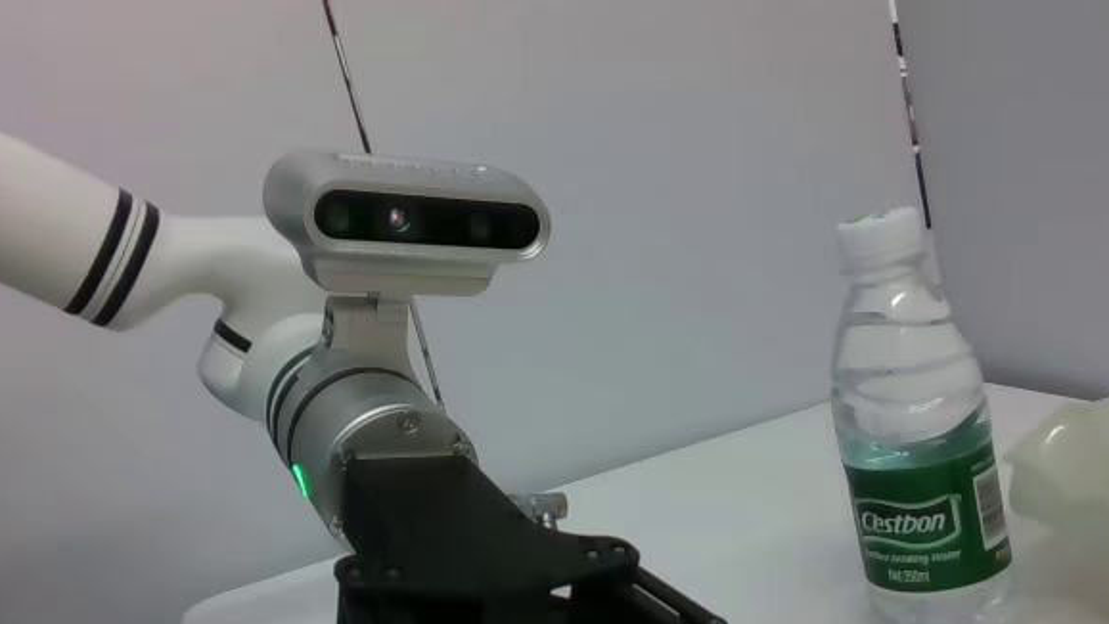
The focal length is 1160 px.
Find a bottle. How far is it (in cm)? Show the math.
Location: (916, 431)
Opposite edges: (840, 446), (988, 416)
Apparent size = sqrt((988 - 840)^2 + (446 - 416)^2) = 151 px
Actual size ≈ 5.7 cm
Depth = focal length * actual size / apparent size = 1160 * 5.7 / 151 = 43.8 cm
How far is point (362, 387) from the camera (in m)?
0.407
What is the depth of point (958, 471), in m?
0.452
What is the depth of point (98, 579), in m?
0.829
